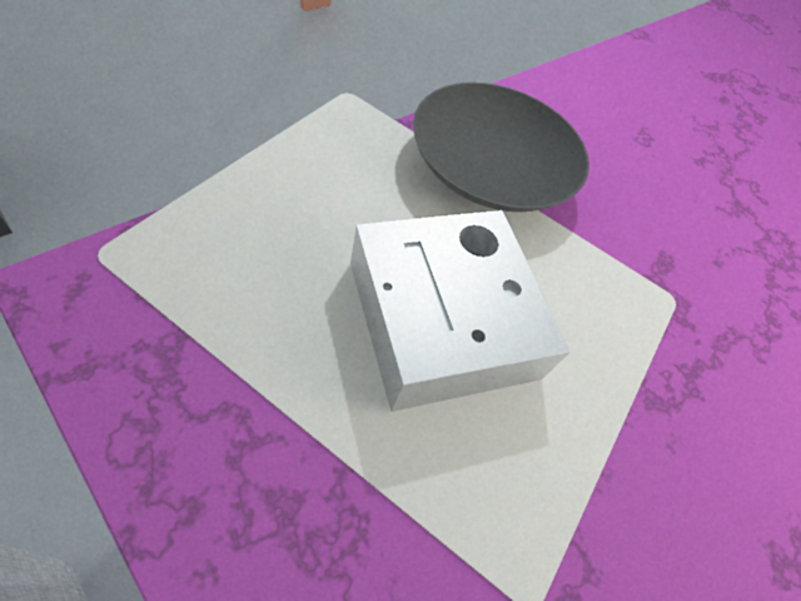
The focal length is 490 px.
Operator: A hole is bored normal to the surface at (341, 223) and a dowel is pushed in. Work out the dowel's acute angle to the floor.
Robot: About 90°.
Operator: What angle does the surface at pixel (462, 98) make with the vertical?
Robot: About 37°.
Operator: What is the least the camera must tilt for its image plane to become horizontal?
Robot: About 34°.
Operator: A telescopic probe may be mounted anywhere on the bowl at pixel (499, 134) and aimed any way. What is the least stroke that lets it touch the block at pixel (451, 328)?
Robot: About 0.019 m.
